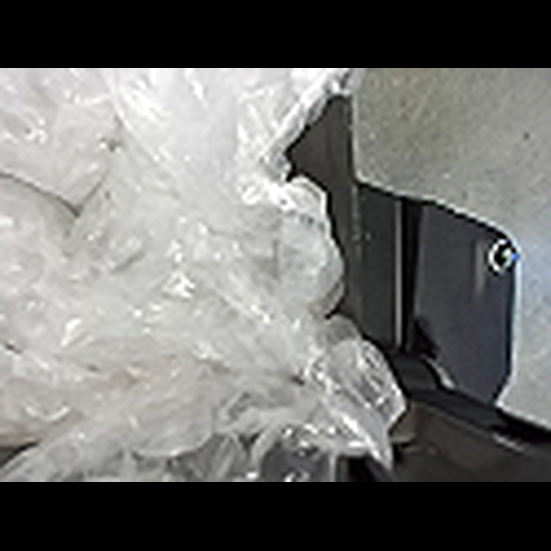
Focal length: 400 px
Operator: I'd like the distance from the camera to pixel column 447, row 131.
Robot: 38.9 inches
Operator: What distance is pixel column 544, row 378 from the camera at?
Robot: 45.6 inches
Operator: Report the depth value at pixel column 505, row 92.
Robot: 41.6 inches
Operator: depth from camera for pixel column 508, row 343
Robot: 25.9 inches
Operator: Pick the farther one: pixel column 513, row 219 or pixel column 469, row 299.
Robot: Pixel column 513, row 219
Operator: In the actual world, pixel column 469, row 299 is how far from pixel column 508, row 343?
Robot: 4.7 inches
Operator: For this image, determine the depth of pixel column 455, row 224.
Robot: 24.6 inches
